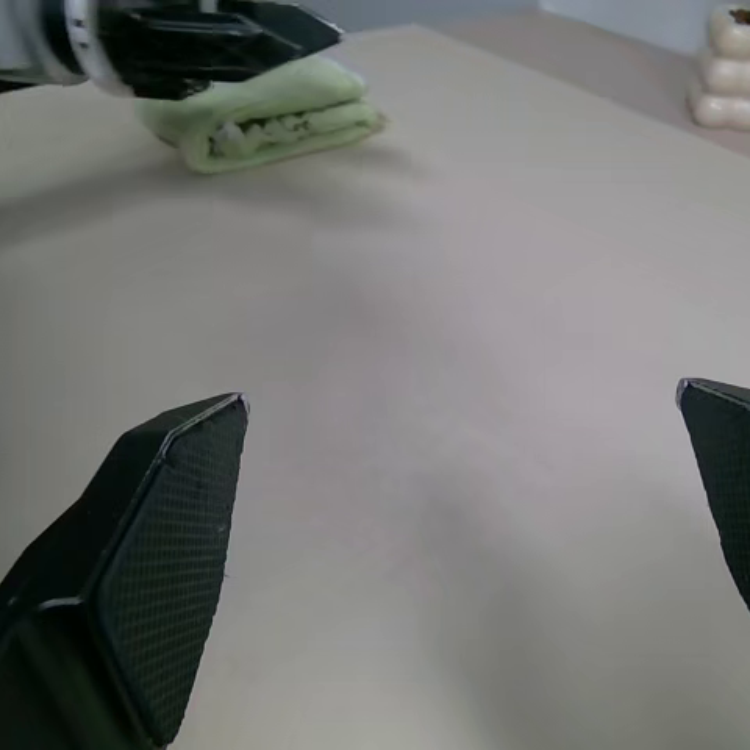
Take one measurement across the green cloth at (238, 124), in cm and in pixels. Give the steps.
True size: about 14.8 cm
Opposite edges: (169, 143), (367, 90)
Apparent size = sqrt((367 - 169)^2 + (143 - 90)^2) = 205 px
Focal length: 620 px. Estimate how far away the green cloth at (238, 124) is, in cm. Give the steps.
Distance = focal length * true size / apparent size = 620 * 14.8 / 205 = 44.8 cm
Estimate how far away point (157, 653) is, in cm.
6.6
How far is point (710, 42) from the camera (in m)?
0.508
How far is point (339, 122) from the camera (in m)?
0.459
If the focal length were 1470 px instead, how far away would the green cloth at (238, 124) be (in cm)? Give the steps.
Distance = focal length * true size / apparent size = 1470 * 14.8 / 205 = 106.1 cm
